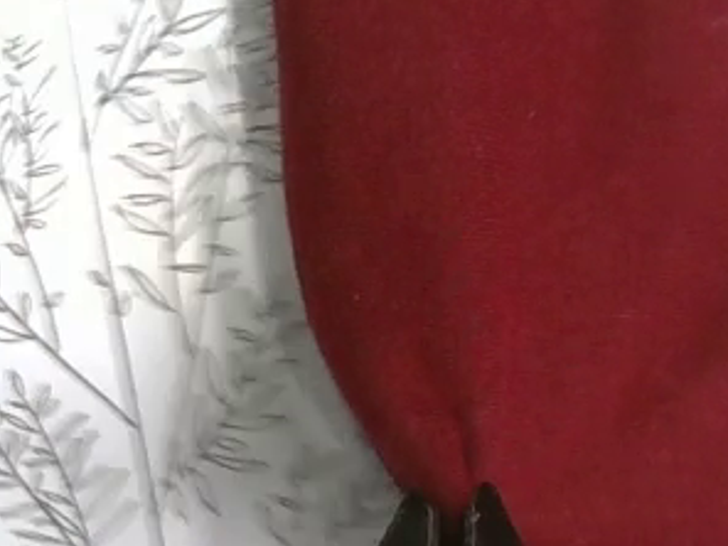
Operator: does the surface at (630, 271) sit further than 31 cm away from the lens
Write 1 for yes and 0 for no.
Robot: 0
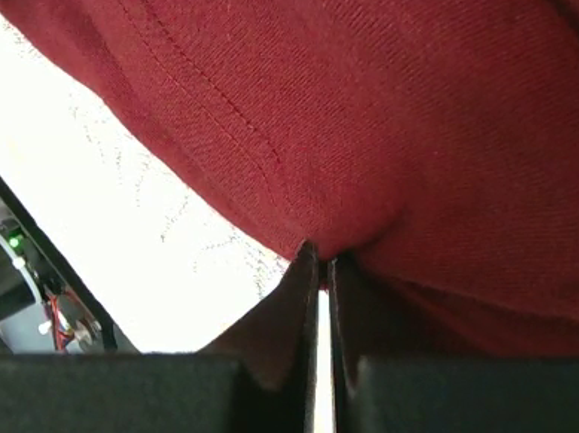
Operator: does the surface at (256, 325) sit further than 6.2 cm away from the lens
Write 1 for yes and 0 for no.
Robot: 1
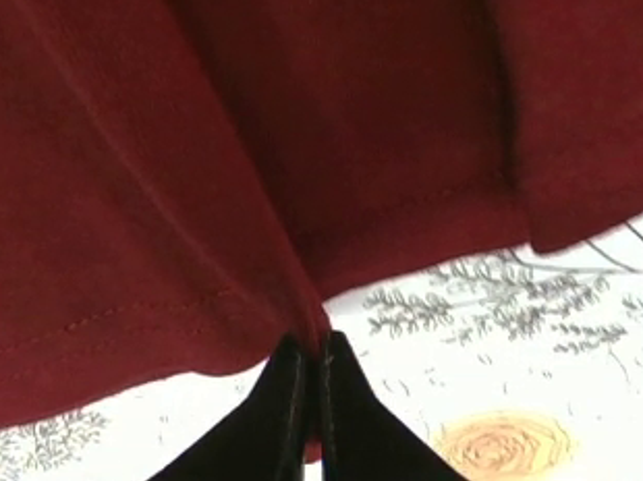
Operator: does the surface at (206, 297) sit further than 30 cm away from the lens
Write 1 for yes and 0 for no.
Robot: 0
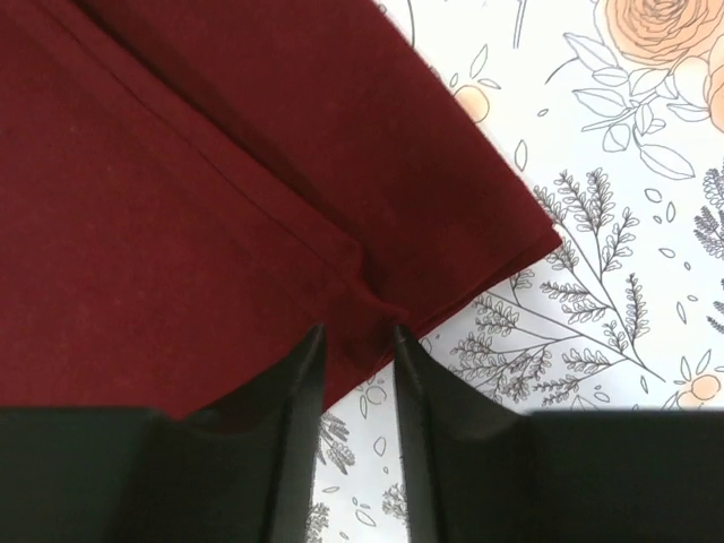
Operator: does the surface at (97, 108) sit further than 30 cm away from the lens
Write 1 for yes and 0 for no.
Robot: 0
